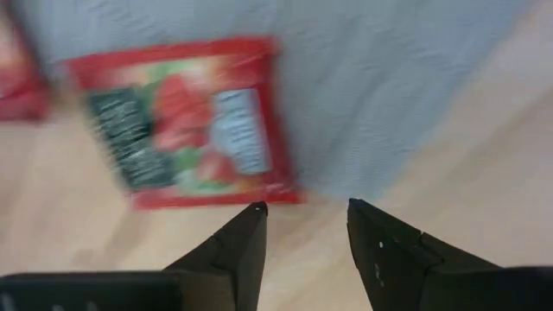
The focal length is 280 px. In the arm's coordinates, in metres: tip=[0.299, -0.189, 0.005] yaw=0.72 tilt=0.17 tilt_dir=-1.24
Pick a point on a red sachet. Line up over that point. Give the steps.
Red sachet: at (187, 122)
Where the gripper would land: (304, 185)
Gap right in the picture: about -0.046 m
Gap up in the picture: about 0.030 m
Picture right, in the arm's axes = (cos(yaw), sin(yaw)) = (cos(0.72), sin(0.72)) = (0.752, 0.659)
Picture up, in the arm's axes = (-sin(yaw), cos(yaw)) = (-0.659, 0.752)
Move = gap right * picture right + gap up * picture up = -0.046 * (0.752, 0.659) + 0.030 * (-0.659, 0.752) = (-0.054, -0.008) m
Target = tip + move = (0.299, -0.189) + (-0.054, -0.008) = (0.245, -0.197) m
Length of the move = sqrt((-0.054)^2 + (-0.008)^2) = 0.055 m
Already lined up (within 0.02 m)? 0.055 >= 0.02, so no
